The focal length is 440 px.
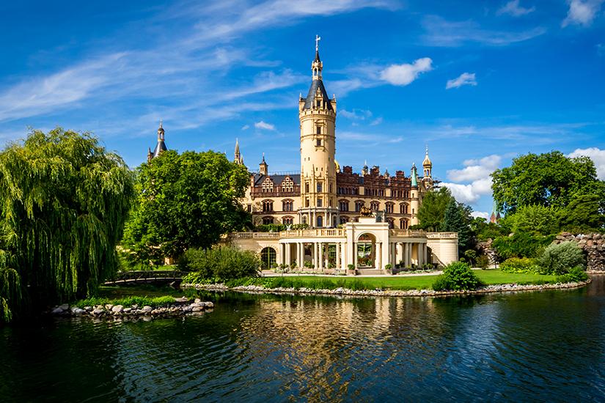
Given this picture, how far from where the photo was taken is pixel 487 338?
21.5 m

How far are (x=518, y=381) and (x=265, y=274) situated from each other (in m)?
33.3

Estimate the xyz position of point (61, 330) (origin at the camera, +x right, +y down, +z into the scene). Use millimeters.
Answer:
(-12477, 6694, 22703)

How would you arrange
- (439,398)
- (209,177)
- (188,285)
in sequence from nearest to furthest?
(439,398) → (188,285) → (209,177)

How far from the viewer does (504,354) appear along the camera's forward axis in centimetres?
1903

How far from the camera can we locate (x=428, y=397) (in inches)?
572

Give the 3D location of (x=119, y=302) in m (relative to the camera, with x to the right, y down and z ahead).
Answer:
(-11.65, 6.41, 27.89)

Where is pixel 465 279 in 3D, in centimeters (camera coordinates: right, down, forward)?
(1350, 648, 3641)

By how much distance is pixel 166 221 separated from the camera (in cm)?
4625

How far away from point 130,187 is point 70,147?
4.15 metres

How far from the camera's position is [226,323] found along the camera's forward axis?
82.2ft

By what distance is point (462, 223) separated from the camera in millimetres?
59844

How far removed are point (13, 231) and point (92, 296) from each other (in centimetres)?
635

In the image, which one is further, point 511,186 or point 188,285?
point 511,186

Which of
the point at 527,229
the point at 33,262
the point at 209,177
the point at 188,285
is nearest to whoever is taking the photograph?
the point at 33,262

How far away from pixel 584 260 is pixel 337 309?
109 feet

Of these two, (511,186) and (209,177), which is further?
(511,186)

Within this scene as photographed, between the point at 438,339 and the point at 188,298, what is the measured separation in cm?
1826

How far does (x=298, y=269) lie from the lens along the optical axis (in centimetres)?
5009

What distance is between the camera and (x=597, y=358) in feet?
60.1

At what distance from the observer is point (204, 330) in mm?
23359

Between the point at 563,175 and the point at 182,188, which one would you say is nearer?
the point at 182,188

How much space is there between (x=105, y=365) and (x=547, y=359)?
18068 millimetres
